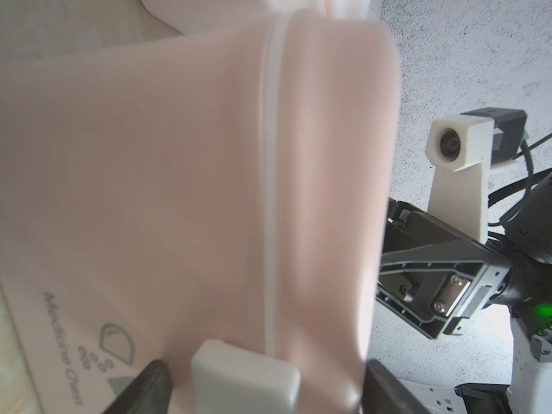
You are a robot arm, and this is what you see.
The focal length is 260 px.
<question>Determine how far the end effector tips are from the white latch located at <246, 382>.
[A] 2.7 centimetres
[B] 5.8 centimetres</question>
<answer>[A]</answer>
